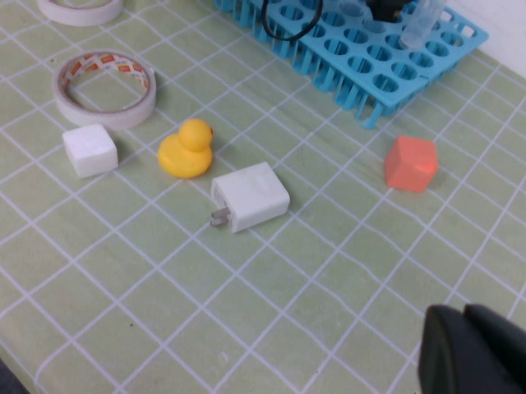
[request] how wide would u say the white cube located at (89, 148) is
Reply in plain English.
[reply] 38 mm or so.
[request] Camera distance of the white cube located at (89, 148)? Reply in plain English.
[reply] The depth is 414 mm.
